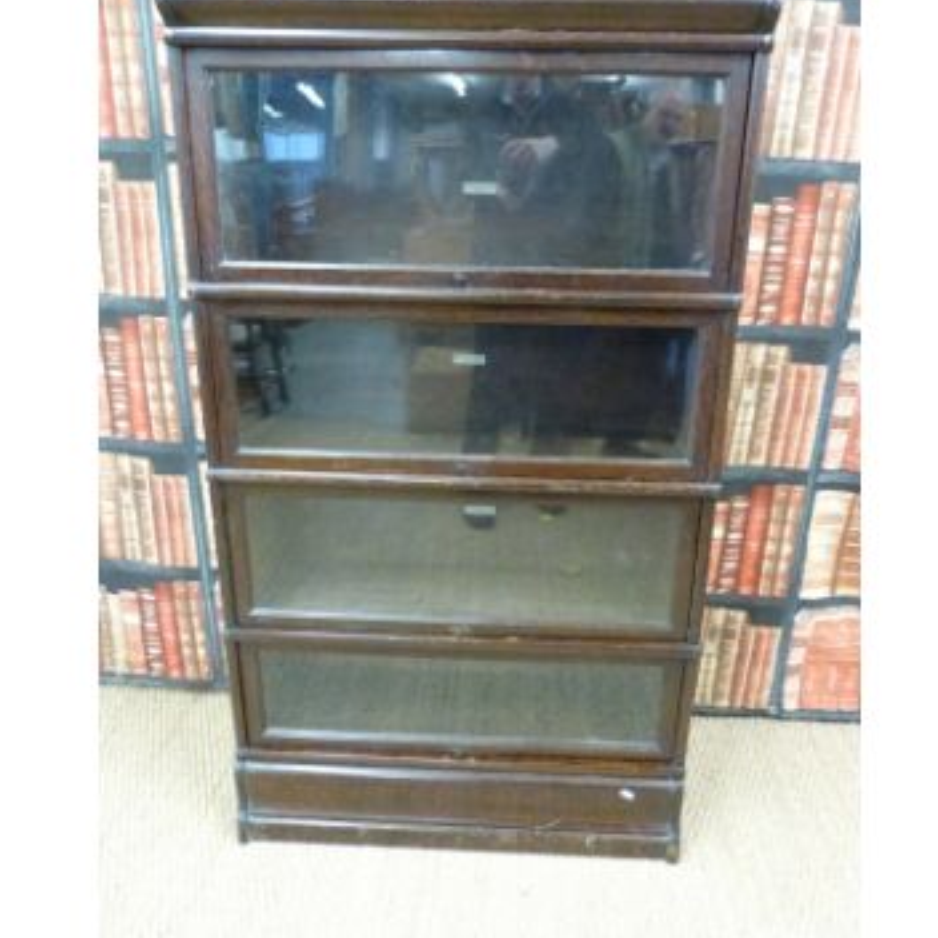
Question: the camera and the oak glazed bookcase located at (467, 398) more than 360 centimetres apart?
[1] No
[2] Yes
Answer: 1

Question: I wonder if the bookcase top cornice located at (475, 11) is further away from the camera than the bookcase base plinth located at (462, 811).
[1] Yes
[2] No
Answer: 2

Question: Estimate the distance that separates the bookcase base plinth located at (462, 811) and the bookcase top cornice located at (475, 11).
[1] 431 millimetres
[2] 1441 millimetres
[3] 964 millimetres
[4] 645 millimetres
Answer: 2

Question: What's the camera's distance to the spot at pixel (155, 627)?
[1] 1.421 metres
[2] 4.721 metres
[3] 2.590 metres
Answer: 3

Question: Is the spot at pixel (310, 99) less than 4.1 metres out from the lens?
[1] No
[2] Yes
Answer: 2

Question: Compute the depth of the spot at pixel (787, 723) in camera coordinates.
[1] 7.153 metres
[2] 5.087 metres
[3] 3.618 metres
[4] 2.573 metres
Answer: 4

